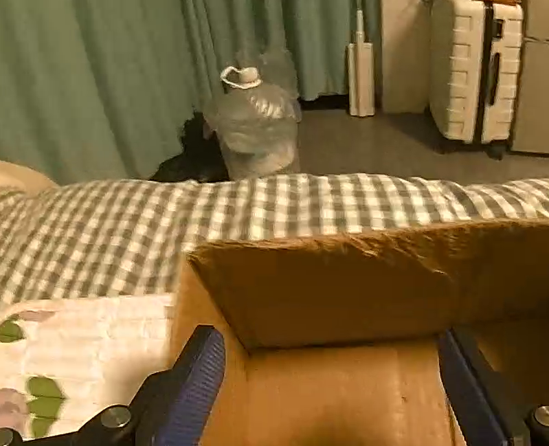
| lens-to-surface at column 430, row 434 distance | 0.20 m |
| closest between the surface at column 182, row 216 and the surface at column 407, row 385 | The surface at column 407, row 385 |
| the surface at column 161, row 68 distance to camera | 1.67 m |
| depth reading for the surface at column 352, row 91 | 1.92 m |
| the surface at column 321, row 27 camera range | 1.81 m |
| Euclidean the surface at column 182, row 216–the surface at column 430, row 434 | 0.25 m |
